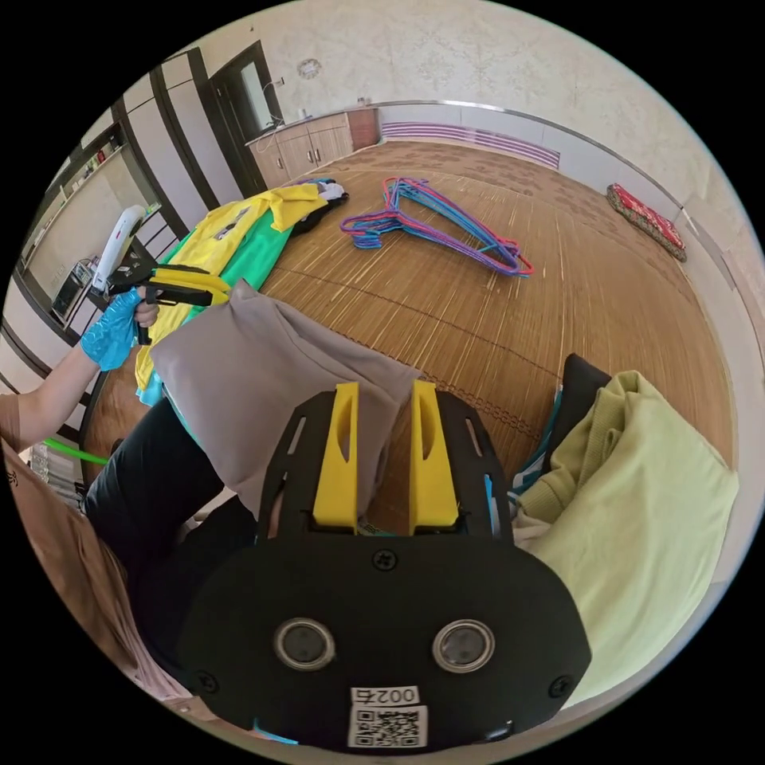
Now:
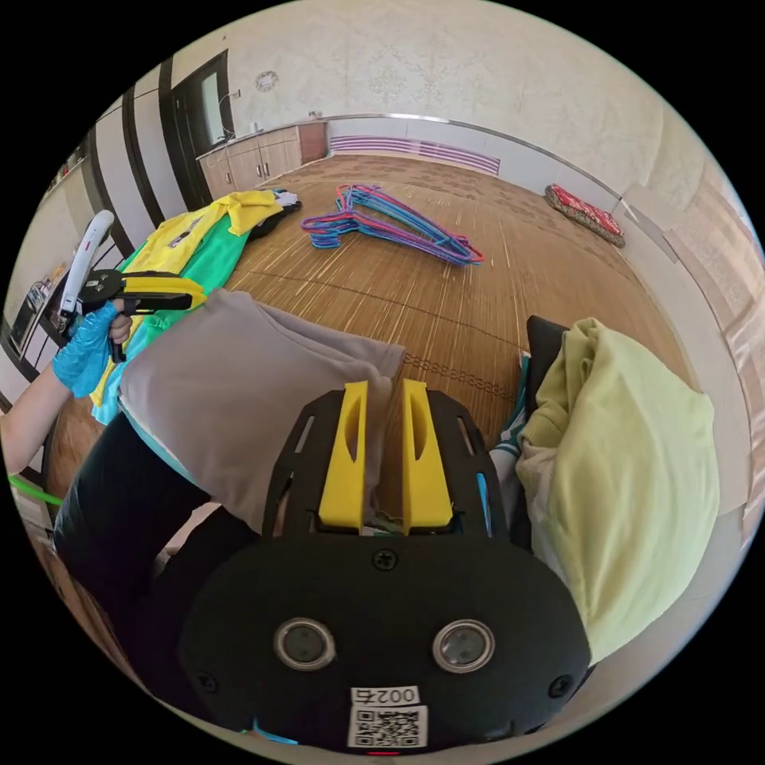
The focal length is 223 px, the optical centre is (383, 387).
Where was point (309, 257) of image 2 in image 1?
[349, 258]
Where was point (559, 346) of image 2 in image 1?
[591, 402]
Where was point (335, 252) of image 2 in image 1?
[376, 253]
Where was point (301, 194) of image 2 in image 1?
[349, 185]
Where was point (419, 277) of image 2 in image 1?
[460, 287]
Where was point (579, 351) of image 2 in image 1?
[610, 416]
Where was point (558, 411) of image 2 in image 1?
[567, 483]
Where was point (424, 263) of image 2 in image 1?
[468, 270]
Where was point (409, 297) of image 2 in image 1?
[446, 310]
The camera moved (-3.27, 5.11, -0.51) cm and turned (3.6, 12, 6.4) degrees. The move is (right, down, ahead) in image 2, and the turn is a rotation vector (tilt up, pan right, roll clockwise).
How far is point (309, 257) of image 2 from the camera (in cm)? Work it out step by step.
Match in image 1: (349, 258)
Lens distortion: too large to triangulate
Depth by eye ≈ 45.1 cm
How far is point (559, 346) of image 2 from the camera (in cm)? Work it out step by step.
Match in image 1: (591, 402)
Lens distortion: too large to triangulate
Depth by eye ≈ 21.4 cm
